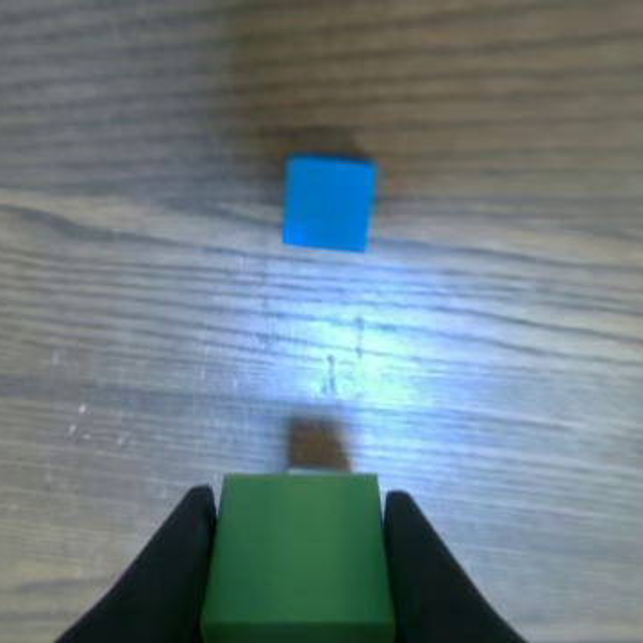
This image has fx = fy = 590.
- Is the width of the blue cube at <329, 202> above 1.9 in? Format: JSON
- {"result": false}
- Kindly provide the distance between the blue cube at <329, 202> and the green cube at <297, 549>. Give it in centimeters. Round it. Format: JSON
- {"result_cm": 12}
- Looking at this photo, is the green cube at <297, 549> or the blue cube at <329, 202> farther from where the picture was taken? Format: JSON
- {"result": "blue cube"}
